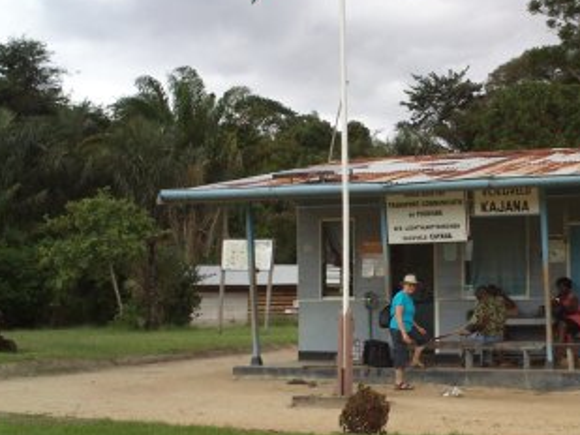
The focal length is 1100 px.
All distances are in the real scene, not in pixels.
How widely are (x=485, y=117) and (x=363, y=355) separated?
26.6 metres

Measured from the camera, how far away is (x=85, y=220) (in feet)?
110

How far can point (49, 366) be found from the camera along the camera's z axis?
18026 mm

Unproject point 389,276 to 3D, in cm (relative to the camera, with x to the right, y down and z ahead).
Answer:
(151, 90, 1662)

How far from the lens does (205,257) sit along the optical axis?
43.5 m

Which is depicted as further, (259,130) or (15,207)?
(259,130)

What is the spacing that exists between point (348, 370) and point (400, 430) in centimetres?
259

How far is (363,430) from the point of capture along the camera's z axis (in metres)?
9.47

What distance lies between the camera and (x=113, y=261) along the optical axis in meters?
33.9

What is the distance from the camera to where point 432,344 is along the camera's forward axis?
15.3 m

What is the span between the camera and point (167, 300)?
33272 mm

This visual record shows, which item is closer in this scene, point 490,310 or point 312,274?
point 490,310

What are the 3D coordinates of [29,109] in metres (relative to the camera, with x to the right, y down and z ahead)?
(-11.58, -4.81, 50.21)

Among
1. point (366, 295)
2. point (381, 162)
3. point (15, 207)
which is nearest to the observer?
point (366, 295)

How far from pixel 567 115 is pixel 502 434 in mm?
30633

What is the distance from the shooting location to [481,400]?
13304mm

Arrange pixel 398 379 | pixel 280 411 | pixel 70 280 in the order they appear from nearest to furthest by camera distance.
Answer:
pixel 280 411, pixel 398 379, pixel 70 280

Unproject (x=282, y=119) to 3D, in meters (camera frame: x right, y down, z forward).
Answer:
(-0.37, -5.13, 57.39)

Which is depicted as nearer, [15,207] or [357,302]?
[357,302]

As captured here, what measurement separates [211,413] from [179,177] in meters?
29.0

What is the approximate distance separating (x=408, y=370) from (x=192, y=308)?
19631 mm

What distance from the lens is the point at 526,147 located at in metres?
39.0

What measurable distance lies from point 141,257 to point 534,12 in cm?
2487
